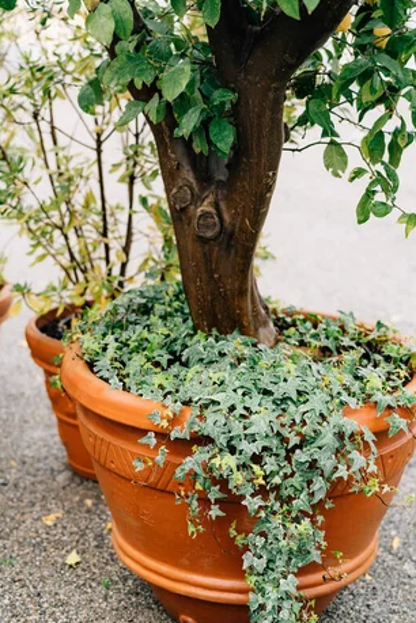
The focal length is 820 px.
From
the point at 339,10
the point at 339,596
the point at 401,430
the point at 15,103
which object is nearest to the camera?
the point at 339,10

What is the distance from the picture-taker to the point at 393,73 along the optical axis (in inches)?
68.9

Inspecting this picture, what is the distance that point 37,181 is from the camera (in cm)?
274

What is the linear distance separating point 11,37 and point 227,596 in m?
2.04

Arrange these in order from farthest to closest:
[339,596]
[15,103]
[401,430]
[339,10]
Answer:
[15,103]
[339,596]
[401,430]
[339,10]

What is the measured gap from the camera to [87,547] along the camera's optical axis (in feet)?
8.45

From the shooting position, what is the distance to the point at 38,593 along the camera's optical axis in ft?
7.66

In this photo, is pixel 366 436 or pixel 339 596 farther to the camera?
pixel 339 596

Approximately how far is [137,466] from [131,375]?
0.87ft

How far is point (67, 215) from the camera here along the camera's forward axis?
10.5 ft

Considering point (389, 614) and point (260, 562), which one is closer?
point (260, 562)

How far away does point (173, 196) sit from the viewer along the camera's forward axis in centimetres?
212

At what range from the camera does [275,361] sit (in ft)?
6.74

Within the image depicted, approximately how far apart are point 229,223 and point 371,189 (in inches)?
16.5

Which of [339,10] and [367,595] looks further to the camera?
[367,595]

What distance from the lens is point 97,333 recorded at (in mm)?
2319

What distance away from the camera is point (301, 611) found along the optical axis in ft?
6.54

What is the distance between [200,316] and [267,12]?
0.80m

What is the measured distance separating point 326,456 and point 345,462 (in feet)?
0.31

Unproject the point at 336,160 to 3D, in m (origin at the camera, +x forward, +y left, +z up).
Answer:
(1.91, -0.30, 0.35)

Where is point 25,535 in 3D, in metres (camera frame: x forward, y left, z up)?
(2.63, 0.60, -0.73)

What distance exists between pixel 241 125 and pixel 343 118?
0.36m

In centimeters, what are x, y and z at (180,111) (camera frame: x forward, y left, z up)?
(185, 6, 45)
